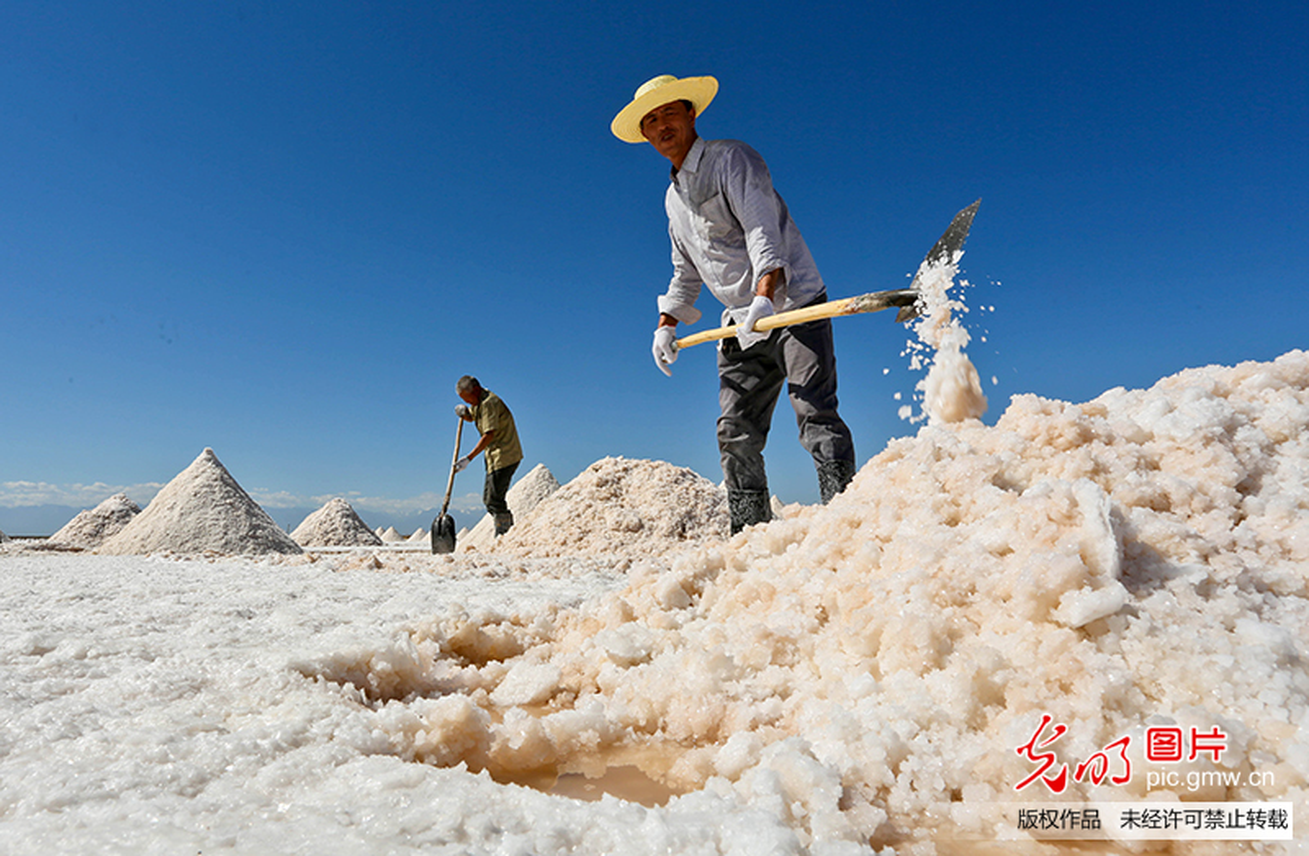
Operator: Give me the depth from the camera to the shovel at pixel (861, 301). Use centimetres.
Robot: 249.3
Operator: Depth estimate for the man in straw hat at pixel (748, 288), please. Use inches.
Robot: 115.0
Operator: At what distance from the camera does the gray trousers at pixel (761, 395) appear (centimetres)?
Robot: 300.9
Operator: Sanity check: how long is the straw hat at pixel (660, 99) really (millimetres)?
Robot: 409
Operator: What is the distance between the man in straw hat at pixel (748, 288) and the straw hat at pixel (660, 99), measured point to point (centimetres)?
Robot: 73.5
